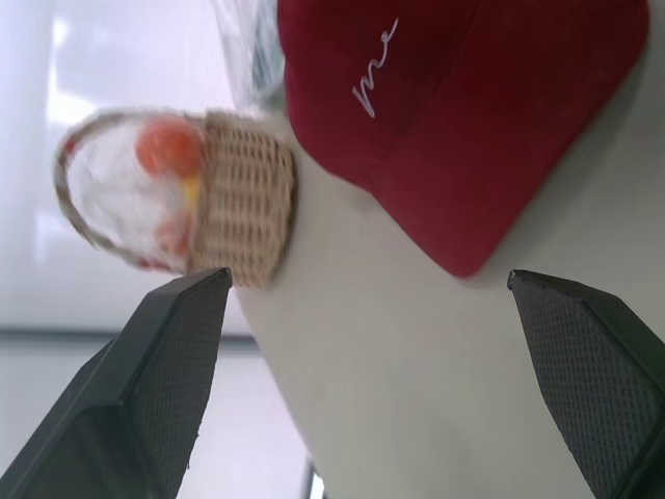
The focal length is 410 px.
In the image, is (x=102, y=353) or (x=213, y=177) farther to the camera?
(x=213, y=177)

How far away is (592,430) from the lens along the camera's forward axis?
71 mm

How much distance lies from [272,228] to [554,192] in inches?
14.16

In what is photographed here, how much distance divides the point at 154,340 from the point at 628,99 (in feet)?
0.609

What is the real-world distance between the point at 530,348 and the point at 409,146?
0.511 feet

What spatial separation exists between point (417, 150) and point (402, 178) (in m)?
0.023

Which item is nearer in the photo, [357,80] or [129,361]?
[129,361]

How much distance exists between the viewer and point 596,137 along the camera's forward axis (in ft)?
0.547

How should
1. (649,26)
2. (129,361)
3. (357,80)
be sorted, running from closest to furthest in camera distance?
(129,361)
(649,26)
(357,80)

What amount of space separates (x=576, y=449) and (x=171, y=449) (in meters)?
0.073

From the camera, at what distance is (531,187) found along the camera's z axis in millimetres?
178

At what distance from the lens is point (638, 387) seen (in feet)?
0.199

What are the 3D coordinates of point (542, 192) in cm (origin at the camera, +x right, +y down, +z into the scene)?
(9.6, -2.6, 18.6)

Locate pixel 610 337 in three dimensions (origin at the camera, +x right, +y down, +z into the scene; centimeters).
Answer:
(4.6, 1.4, 6.7)

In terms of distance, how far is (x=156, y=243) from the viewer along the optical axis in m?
0.526

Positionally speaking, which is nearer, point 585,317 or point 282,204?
point 585,317

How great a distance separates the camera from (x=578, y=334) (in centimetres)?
7.6

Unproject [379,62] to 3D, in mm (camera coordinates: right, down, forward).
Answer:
(24, -96, 208)

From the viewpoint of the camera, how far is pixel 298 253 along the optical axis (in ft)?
1.533

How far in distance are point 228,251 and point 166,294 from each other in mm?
436

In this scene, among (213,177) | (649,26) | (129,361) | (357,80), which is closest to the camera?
(129,361)

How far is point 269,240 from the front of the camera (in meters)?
0.502

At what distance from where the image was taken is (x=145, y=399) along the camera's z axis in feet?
0.199
